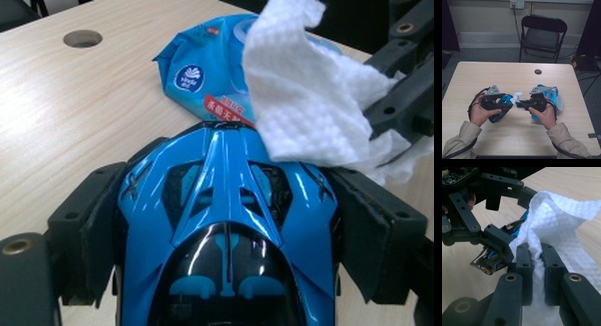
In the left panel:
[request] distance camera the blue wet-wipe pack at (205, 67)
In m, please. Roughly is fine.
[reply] 0.28 m
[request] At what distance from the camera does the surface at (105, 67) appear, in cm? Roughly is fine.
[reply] 34 cm
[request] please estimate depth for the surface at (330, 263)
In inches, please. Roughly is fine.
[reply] 3 in
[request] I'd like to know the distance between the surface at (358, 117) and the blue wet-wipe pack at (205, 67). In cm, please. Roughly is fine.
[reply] 21 cm
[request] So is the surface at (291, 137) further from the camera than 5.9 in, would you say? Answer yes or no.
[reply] No
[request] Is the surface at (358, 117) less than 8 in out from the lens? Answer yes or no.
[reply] Yes
